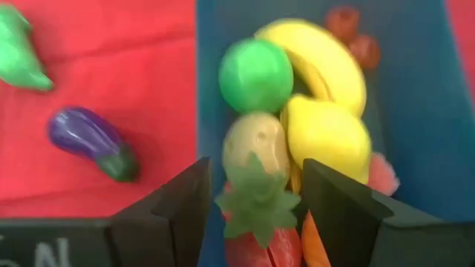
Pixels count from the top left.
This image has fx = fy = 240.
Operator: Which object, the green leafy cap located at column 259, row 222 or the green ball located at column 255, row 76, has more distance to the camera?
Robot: That's the green ball.
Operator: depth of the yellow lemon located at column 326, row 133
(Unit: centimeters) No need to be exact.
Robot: Maybe 13 cm.
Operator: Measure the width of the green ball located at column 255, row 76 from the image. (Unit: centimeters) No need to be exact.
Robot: 5 cm or so.
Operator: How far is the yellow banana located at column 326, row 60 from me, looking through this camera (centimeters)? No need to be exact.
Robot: 15 cm or so.
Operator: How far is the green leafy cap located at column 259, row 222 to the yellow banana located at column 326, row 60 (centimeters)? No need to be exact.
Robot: 11 cm
